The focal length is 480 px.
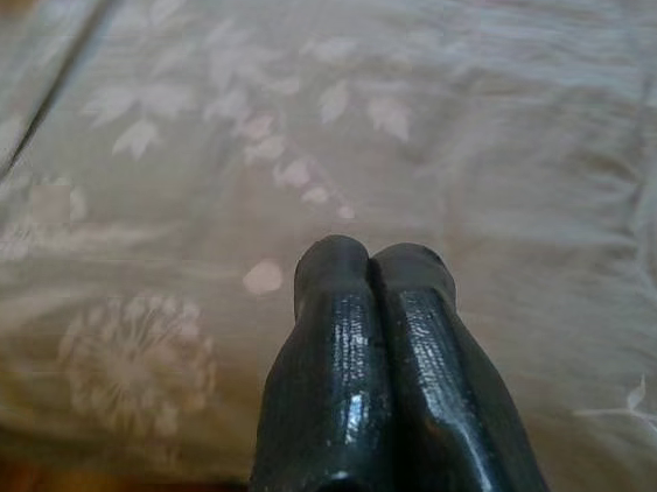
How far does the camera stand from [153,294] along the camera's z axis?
274mm

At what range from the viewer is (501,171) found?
0.325 metres

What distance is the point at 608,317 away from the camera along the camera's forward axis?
0.283 metres

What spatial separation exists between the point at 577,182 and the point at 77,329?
0.334m

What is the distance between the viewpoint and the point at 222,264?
0.931ft

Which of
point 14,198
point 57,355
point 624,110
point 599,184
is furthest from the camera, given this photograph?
point 624,110

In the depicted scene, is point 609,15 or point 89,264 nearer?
point 89,264

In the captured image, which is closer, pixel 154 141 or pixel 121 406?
pixel 121 406

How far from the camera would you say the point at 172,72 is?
346 millimetres

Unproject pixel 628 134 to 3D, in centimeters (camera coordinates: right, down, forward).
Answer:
(22.5, -8.4, 34.7)

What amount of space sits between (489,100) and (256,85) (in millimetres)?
177

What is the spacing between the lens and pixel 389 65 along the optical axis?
36.5 cm

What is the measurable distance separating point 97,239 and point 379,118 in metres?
0.206

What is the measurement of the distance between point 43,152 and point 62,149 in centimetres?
1.1

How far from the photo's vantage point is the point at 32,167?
30.1 centimetres

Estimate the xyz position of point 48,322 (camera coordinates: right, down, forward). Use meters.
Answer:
(-0.159, 0.043, 0.267)

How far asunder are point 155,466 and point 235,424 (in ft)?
0.197

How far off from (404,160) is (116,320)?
0.209 metres

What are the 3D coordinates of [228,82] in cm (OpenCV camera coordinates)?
(-7.5, -12.1, 34.7)

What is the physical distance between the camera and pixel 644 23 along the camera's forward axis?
410 mm

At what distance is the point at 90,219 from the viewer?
289 mm

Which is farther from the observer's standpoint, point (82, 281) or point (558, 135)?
point (558, 135)

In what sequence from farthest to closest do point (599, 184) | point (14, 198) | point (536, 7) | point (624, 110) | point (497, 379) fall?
point (536, 7) → point (624, 110) → point (599, 184) → point (14, 198) → point (497, 379)
